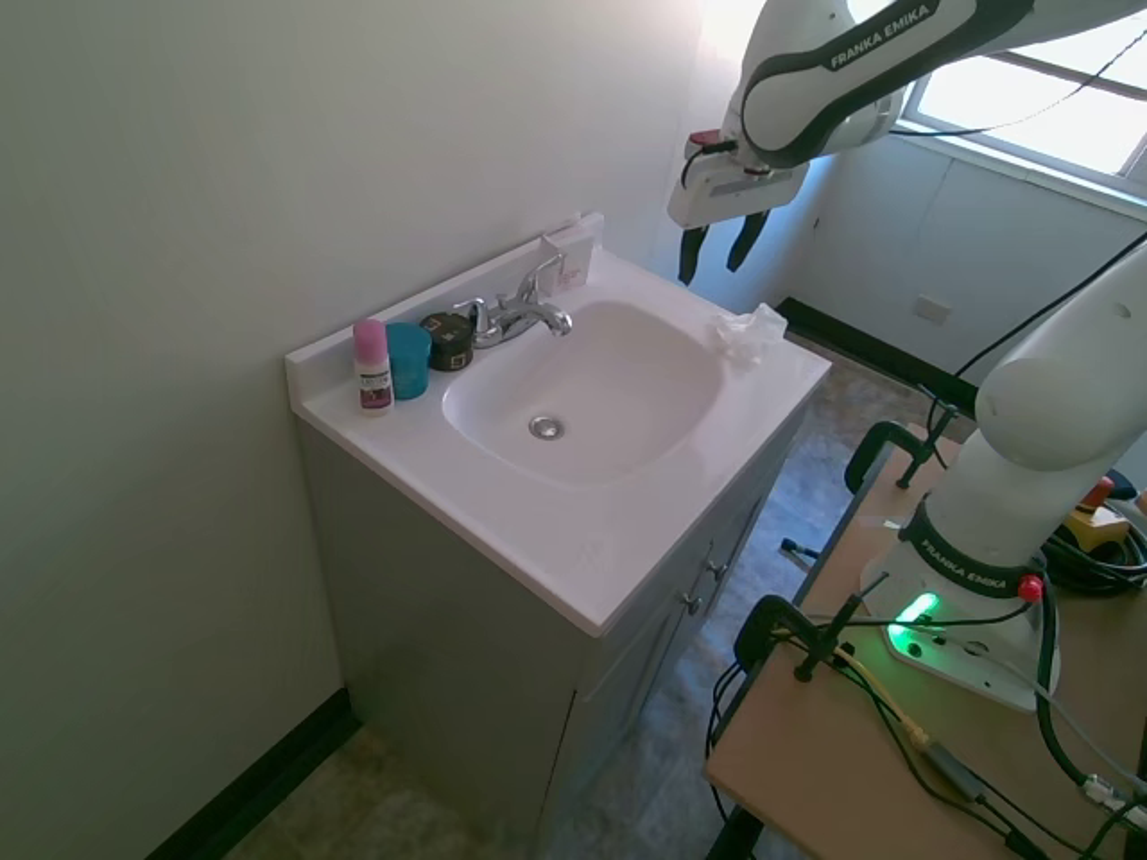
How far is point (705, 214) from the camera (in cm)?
83.3
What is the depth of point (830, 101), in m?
0.616
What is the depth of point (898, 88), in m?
0.588
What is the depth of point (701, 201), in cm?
81.4
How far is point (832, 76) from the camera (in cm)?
60.7
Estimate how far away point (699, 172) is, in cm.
79.0
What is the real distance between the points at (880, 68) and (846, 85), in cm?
2.9
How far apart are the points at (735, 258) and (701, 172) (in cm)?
19.8
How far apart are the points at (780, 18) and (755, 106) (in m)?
0.119
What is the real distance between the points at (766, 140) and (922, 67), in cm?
14.1
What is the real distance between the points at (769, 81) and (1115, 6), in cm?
25.3
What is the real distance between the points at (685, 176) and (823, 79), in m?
0.203
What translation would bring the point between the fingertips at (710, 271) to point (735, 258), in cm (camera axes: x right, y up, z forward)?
3.6, 1.9, 0.9
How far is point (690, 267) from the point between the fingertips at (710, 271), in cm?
5.8
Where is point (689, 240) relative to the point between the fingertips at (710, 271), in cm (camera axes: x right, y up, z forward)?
-4.0, 2.3, -6.9
